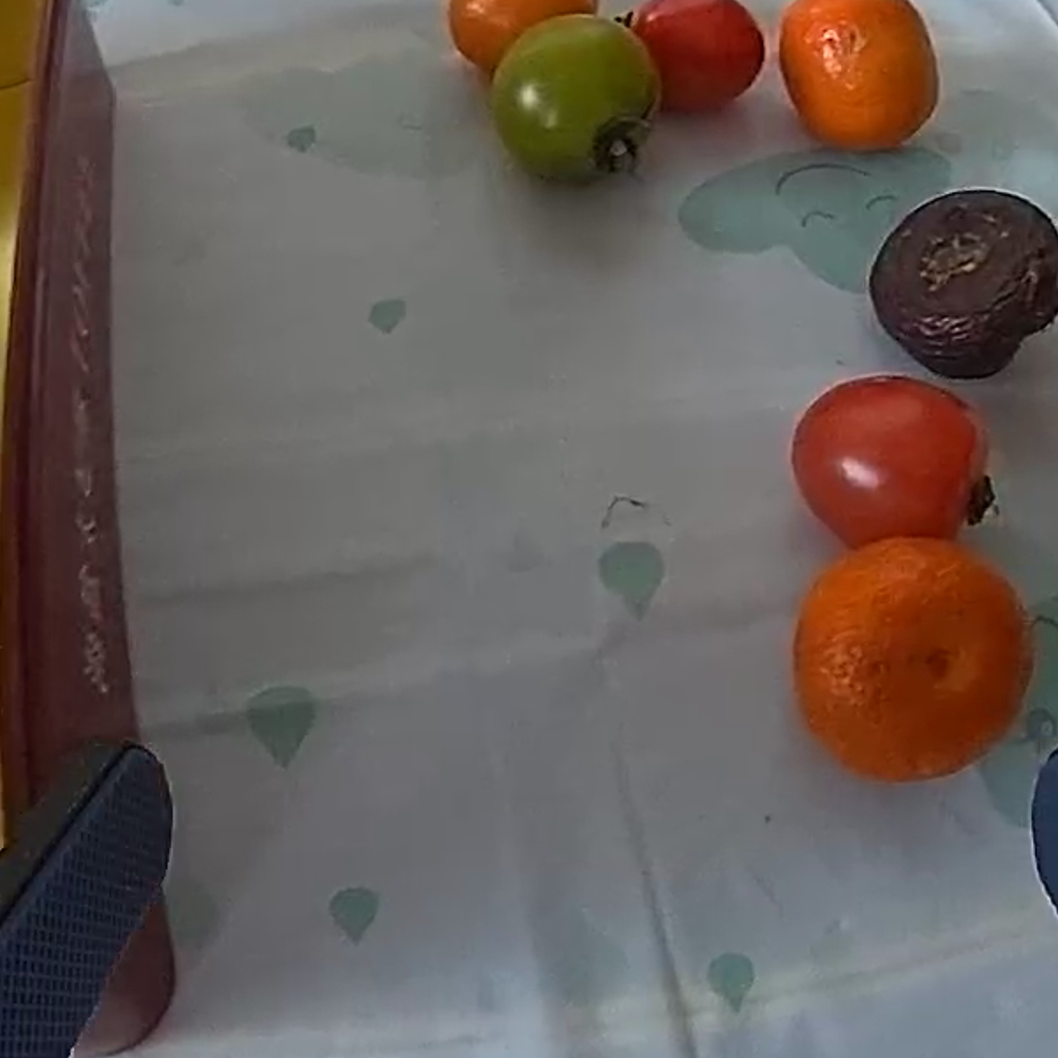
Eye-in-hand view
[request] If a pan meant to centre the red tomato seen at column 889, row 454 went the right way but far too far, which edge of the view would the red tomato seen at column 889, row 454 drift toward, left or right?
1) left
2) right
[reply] 1
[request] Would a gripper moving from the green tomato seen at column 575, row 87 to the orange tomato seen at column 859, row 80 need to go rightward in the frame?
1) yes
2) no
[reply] 1
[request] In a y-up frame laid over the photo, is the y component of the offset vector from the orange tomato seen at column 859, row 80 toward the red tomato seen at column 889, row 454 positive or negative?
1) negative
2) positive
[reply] 1
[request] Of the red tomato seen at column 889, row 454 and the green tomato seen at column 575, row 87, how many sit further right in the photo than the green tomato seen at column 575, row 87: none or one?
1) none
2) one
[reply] 2
